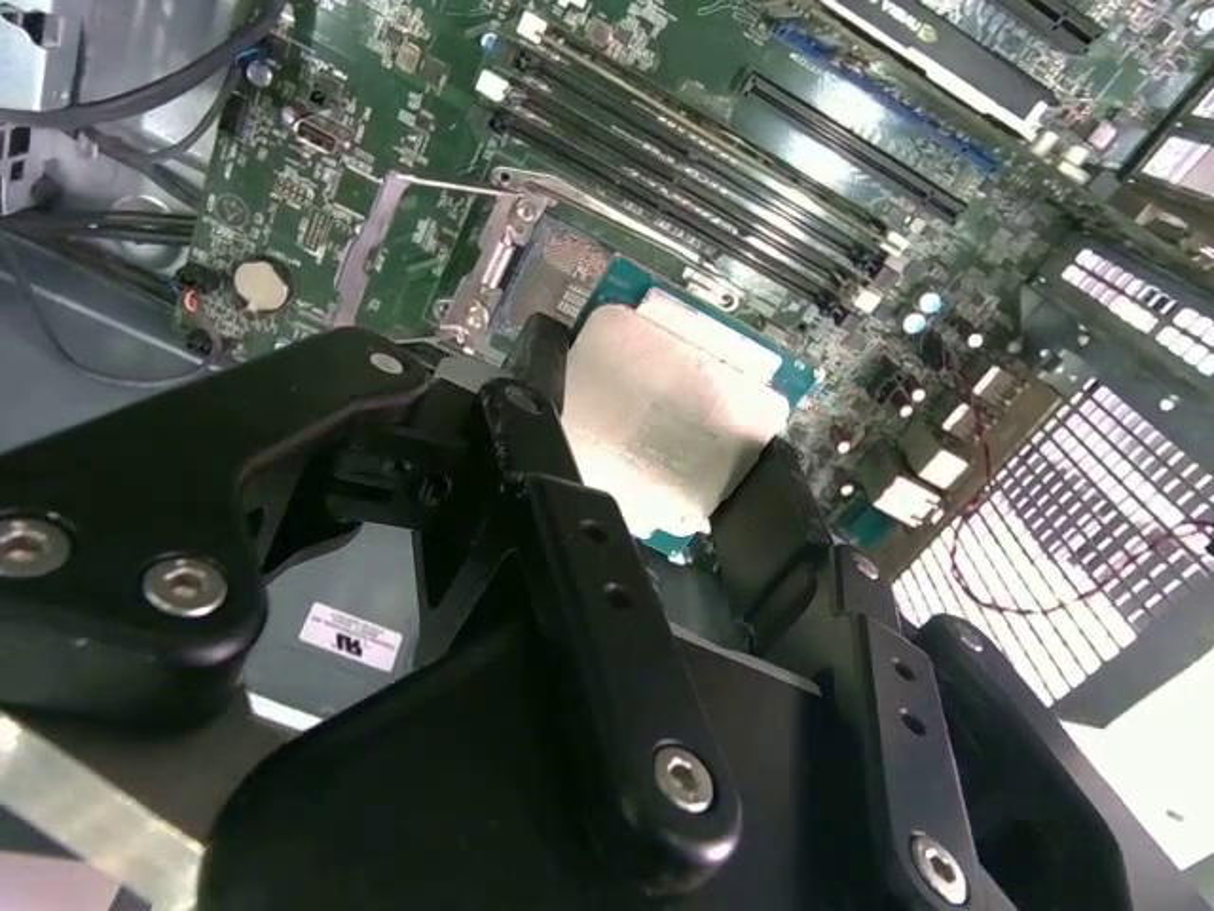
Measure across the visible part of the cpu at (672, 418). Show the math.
Real size ≈ 4.2 cm
Opposite edges: (570, 352), (748, 468)
Size in pixels = sqrt((748 - 570)^2 + (468 - 352)^2) = 212 px
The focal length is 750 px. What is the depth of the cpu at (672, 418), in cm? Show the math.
Depth = focal length * real size / size in pixels = 750 * 4.2 / 212 = 14.9 cm
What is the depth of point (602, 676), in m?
0.067
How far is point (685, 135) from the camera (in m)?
0.258
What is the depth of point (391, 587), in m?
0.260
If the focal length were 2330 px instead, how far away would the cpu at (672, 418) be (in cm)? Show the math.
Depth = focal length * real size / size in pixels = 2330 * 4.2 / 212 = 46.2 cm
